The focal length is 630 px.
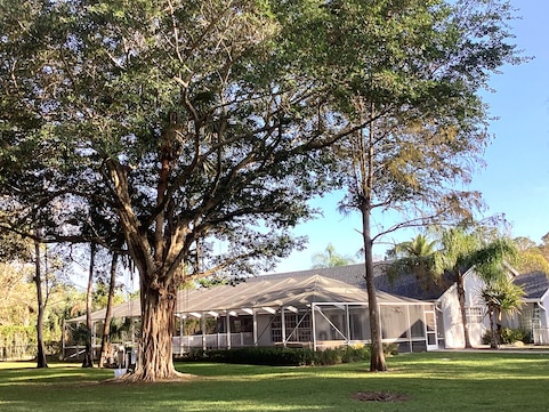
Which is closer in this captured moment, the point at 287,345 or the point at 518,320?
the point at 287,345

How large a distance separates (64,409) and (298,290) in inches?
735

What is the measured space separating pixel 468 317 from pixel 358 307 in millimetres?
8481

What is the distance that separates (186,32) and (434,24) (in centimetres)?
549

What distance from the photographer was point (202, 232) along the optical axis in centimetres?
2054

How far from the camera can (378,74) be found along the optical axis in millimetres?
12750

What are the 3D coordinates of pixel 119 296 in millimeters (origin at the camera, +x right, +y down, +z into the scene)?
(-13547, 7869, 54427)

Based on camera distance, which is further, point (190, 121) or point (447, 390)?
point (190, 121)

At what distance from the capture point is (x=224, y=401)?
13.1 metres

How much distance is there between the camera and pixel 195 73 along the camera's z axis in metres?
13.8

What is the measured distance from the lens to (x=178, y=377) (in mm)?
19537

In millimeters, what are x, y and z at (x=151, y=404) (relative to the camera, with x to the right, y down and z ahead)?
(-2518, 4056, 12758)

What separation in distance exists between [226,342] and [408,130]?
58.1ft

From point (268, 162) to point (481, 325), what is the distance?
76.5 feet

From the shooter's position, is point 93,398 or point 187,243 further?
point 187,243

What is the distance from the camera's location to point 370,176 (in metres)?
20.2

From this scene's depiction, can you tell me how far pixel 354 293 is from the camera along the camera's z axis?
30437mm

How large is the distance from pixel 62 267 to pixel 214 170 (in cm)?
1521

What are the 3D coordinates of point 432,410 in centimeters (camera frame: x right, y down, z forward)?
(274, 356, 1102)

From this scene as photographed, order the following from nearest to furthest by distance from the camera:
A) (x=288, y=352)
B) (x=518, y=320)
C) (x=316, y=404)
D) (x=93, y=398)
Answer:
(x=316, y=404)
(x=93, y=398)
(x=288, y=352)
(x=518, y=320)

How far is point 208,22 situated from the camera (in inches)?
528

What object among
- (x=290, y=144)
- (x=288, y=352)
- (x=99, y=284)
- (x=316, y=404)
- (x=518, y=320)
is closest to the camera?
(x=316, y=404)

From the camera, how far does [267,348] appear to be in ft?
91.0
